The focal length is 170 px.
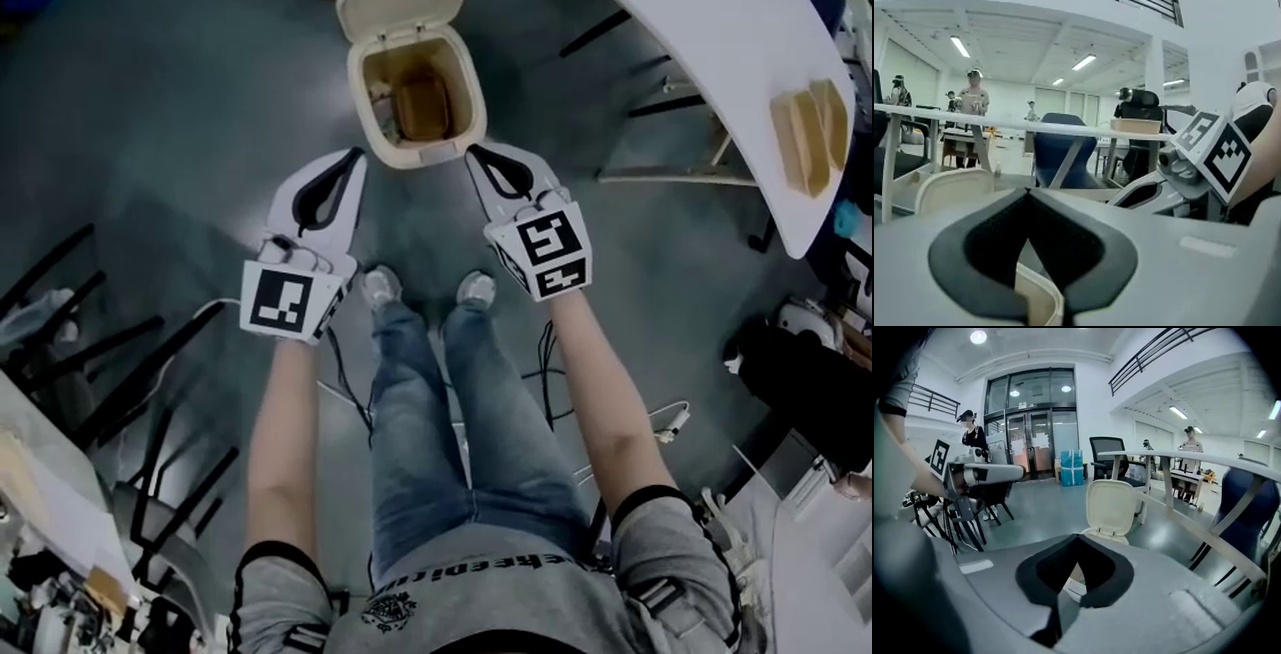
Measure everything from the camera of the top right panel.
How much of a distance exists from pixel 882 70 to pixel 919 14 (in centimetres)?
155.0

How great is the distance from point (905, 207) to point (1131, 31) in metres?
3.62

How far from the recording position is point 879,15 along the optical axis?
39.21 inches

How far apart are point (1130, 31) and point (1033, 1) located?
1.68 metres

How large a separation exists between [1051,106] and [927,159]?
5.49m

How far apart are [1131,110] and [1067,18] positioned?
5.835ft

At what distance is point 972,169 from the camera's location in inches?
13.02

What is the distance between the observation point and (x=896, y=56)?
2.00 meters

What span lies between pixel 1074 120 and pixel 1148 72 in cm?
233.8

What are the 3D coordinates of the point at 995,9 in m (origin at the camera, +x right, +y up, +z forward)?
(-1.079, 2.173, 1.625)

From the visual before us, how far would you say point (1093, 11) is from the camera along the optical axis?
1.96m

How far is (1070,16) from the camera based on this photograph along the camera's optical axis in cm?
195.8

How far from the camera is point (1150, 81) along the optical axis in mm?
2766

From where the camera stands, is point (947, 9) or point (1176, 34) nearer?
point (947, 9)

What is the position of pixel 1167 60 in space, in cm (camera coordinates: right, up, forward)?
(261.5, 252.9, 413.6)

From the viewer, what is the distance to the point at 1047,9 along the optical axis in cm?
174.8

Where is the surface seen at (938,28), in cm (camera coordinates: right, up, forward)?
(-283.3, 272.3, 206.3)

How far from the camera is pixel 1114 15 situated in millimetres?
2097

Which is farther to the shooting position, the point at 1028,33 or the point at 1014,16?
the point at 1028,33

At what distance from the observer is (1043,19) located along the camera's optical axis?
7.370 ft

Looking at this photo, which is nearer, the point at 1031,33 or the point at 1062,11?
the point at 1062,11

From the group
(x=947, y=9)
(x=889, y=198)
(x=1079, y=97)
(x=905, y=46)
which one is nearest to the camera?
(x=889, y=198)

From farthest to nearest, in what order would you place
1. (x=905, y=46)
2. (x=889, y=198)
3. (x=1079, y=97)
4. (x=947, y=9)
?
(x=1079, y=97)
(x=905, y=46)
(x=947, y=9)
(x=889, y=198)
